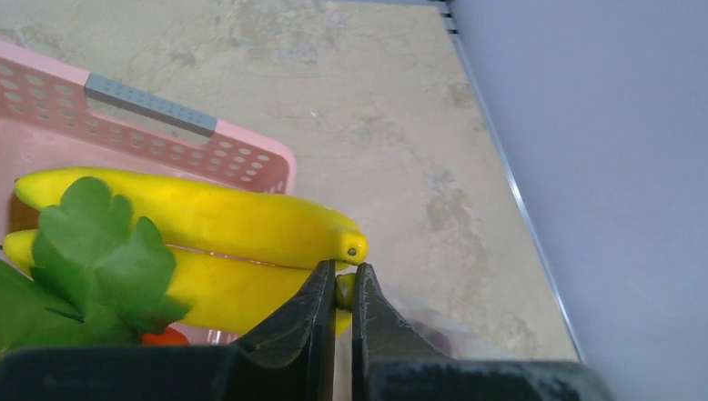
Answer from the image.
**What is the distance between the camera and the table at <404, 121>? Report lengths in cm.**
50.7 cm

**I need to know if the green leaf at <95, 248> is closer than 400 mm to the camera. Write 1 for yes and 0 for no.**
1

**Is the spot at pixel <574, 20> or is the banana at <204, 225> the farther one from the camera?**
the spot at pixel <574, 20>

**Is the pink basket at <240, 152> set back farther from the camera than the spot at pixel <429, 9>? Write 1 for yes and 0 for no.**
0

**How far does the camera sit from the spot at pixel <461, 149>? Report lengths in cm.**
55.2 cm

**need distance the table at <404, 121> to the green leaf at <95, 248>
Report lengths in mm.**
396 mm

